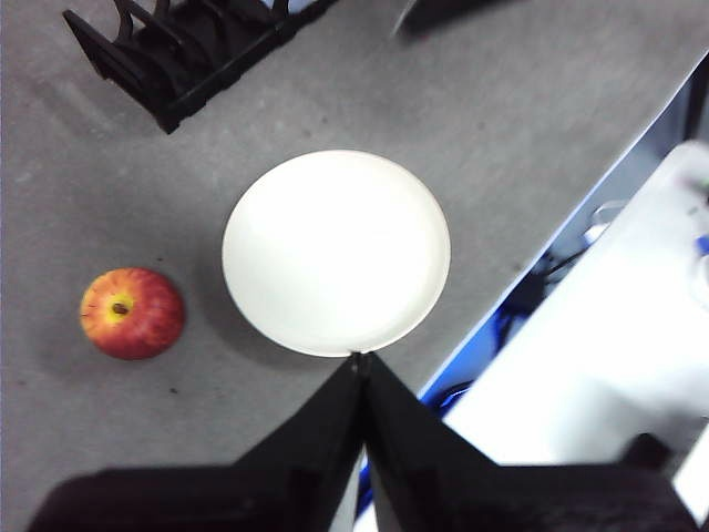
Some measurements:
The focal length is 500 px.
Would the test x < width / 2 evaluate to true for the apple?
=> yes
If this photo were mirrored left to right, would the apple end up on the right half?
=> yes
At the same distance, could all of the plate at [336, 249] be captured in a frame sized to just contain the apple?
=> no
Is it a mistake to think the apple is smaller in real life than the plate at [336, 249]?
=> no
